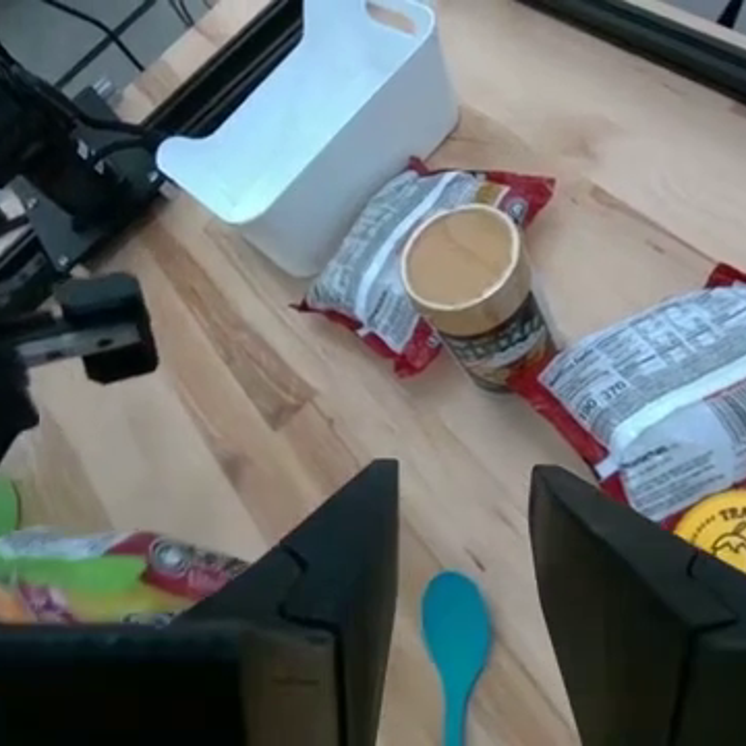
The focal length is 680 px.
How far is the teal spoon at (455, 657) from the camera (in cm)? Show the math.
True size: about 3.0 cm
Opposite edges: (429, 657), (488, 657)
Size in the image = 488 - 429 = 59 px
Distance = focal length * true size / size in the image = 680 * 3.0 / 59 = 34.6 cm
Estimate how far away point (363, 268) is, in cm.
41.8
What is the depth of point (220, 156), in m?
0.513
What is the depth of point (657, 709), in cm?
6.4
